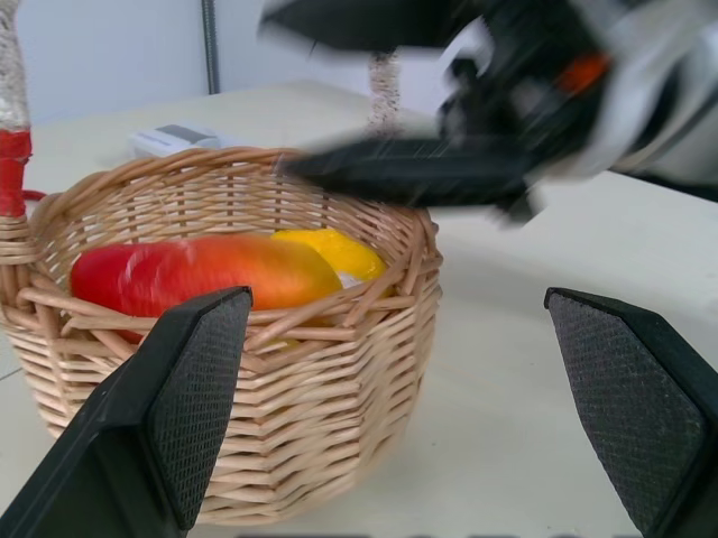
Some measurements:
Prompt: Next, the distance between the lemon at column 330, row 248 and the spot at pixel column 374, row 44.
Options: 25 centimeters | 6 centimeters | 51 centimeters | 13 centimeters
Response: 13 centimeters

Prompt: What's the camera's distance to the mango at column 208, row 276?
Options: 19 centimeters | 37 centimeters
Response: 19 centimeters

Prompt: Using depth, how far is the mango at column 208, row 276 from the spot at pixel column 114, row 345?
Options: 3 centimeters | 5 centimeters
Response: 5 centimeters

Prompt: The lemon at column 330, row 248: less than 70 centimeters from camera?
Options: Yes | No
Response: Yes

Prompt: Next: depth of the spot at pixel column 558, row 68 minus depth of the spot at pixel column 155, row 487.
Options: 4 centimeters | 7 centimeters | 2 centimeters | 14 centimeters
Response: 7 centimeters

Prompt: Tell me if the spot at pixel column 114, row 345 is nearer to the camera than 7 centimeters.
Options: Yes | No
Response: No

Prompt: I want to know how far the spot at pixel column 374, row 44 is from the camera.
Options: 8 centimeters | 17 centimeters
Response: 17 centimeters

